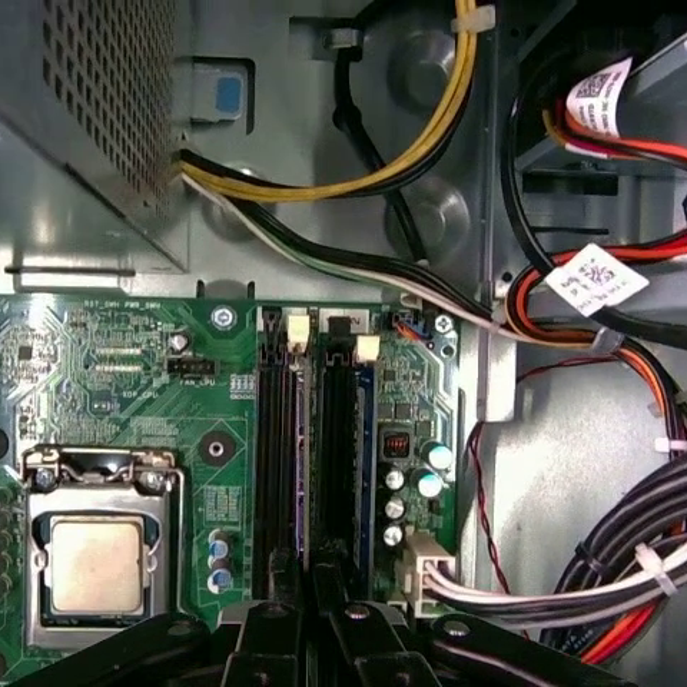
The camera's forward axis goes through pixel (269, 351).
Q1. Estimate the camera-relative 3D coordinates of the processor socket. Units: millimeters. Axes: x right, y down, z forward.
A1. [-55, 65, 184]

